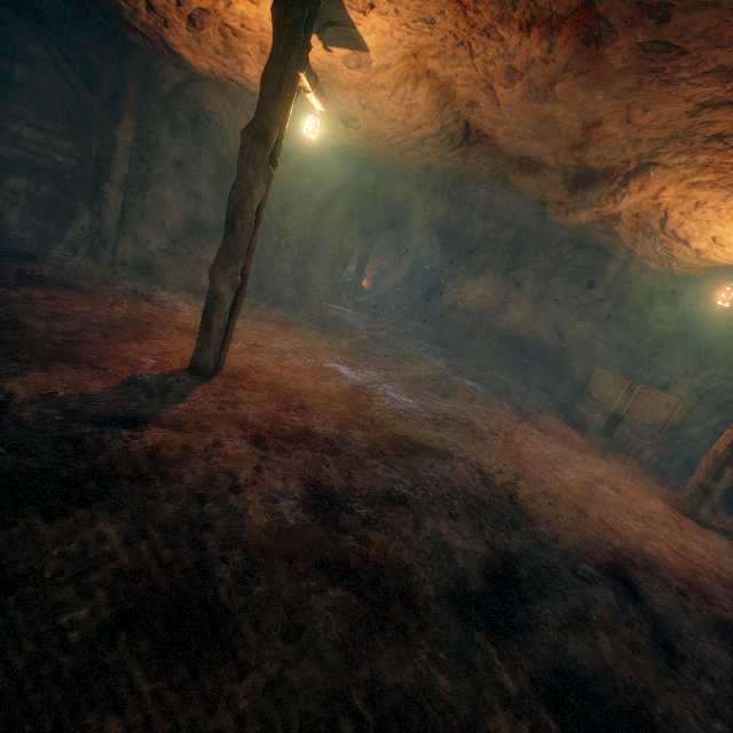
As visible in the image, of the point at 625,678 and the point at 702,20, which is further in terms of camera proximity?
the point at 702,20

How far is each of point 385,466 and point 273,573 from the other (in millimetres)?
2138

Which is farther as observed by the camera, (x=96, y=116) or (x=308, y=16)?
(x=96, y=116)

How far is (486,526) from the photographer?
409 centimetres

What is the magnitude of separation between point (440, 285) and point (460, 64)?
628 inches

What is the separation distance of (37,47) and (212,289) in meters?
8.54

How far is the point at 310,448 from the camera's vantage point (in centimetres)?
429

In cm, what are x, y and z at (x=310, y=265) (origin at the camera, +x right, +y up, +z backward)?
(-222, 405, -1466)

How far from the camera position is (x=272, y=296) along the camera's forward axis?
1205 cm

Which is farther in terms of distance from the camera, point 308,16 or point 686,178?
point 686,178

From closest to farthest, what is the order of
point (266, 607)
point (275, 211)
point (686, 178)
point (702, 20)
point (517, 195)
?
point (266, 607) → point (702, 20) → point (686, 178) → point (517, 195) → point (275, 211)

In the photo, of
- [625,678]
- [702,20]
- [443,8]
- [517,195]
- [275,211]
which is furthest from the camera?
[275,211]

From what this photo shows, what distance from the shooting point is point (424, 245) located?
23.4 meters

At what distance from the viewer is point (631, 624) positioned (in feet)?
11.0

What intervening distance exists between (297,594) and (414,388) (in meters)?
5.82

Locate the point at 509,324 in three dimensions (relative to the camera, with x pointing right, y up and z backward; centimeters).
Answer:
(558, 164, -1434)

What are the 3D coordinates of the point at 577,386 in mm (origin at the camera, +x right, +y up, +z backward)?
(7482, -710, -12977)

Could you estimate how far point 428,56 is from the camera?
18.6 feet

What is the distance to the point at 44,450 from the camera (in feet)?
8.96

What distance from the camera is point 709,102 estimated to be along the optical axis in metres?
4.38

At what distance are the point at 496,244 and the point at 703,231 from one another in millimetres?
7630

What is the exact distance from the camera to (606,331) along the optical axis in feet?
45.4

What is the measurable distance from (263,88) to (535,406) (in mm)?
9636
